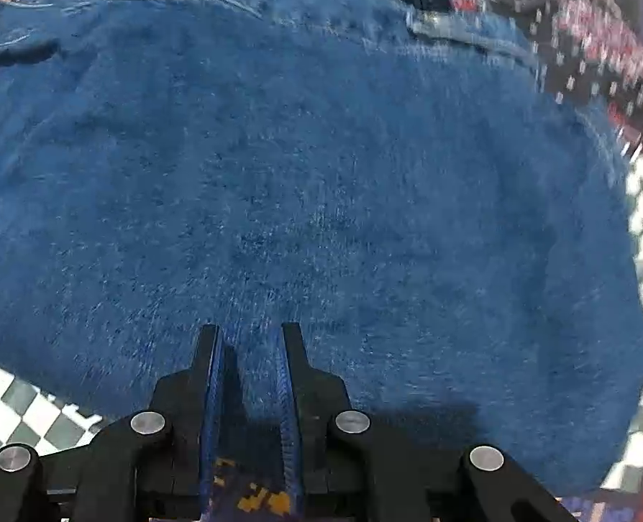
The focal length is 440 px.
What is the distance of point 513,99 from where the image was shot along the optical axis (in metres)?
0.18

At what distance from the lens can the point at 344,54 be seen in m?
0.18

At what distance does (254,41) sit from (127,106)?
6.1 centimetres

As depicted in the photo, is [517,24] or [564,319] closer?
[564,319]

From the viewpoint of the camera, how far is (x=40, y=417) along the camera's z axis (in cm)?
14.3

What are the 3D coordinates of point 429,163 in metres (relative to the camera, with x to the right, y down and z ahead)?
(0.043, -0.037, 0.167)

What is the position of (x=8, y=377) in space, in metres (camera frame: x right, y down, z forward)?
(-0.131, 0.055, 0.150)

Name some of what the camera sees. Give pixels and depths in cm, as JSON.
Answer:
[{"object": "blue denim jacket", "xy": [261, 138], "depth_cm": 16.1}]

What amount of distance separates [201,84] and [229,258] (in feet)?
0.24

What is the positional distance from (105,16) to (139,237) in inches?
4.44

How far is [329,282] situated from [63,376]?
9.7cm

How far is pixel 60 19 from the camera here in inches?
6.62

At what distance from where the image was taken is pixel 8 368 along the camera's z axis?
0.13m

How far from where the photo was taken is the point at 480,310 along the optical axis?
0.483 ft

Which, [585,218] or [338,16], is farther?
[338,16]

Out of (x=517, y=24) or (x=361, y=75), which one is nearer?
(x=361, y=75)

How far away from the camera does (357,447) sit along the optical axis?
7.5 centimetres

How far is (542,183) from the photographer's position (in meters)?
0.16
